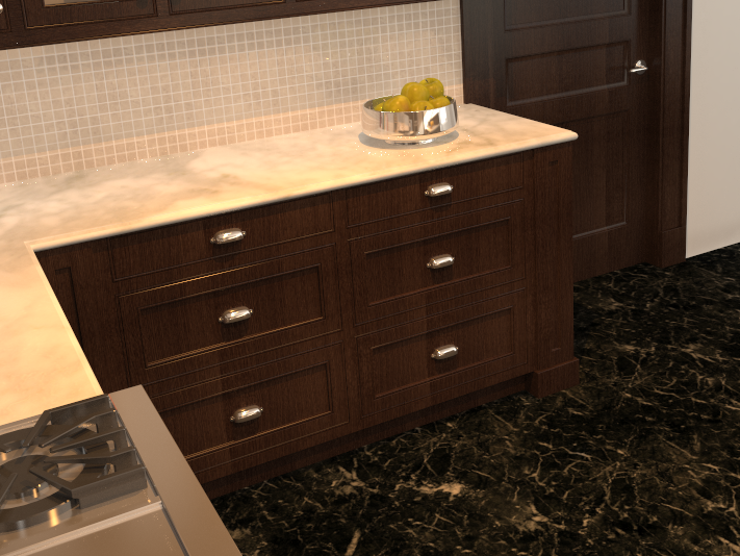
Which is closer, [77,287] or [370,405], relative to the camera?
[77,287]

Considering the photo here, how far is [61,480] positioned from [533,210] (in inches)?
79.3

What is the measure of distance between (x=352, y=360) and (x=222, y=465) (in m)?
0.48

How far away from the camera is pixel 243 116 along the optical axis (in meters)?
3.04

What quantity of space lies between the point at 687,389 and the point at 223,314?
163 cm

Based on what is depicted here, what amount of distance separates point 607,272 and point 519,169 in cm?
143

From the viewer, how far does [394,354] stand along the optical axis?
114 inches

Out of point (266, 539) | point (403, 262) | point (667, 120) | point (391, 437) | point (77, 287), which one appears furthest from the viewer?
point (667, 120)

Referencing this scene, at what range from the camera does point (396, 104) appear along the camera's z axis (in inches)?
110

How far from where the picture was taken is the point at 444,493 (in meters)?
2.75

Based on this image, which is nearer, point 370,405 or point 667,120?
point 370,405

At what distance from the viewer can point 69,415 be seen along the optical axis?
143cm

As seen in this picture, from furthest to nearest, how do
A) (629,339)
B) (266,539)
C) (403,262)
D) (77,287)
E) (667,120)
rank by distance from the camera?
1. (667,120)
2. (629,339)
3. (403,262)
4. (266,539)
5. (77,287)

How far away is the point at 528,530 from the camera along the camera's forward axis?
2575 millimetres

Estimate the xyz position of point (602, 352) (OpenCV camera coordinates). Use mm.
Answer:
(864, 273, 3470)

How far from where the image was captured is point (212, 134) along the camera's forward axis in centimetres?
302

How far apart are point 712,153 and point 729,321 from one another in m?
0.90

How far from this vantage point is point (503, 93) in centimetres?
359

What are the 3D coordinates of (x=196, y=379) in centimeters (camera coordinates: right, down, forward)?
(-48, 27, 260)

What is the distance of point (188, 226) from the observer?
2.44 metres

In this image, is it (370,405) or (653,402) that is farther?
(653,402)

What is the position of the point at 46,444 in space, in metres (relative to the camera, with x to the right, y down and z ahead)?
(-0.45, 0.23, 1.33)

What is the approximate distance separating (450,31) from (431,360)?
3.98 feet
